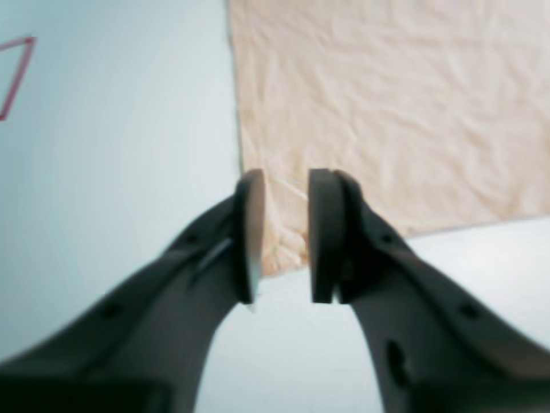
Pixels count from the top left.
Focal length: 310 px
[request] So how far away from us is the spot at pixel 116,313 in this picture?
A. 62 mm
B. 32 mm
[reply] A
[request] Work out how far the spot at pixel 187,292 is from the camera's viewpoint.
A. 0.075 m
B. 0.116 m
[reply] A
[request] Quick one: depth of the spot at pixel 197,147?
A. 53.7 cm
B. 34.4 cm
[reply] B
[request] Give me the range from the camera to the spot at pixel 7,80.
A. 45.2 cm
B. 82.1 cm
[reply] A
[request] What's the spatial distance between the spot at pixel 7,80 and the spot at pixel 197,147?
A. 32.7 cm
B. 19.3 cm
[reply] A
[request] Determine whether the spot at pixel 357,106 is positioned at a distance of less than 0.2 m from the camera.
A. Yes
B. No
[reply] B
